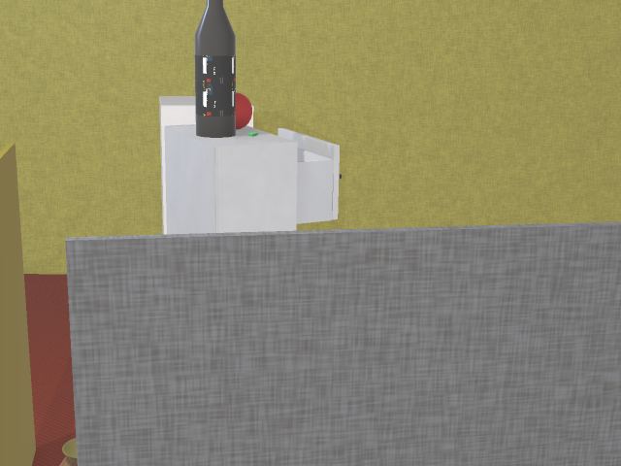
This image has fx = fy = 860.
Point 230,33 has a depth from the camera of 158 centimetres.
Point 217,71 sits 158 centimetres from the camera.
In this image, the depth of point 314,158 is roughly 169 centimetres.
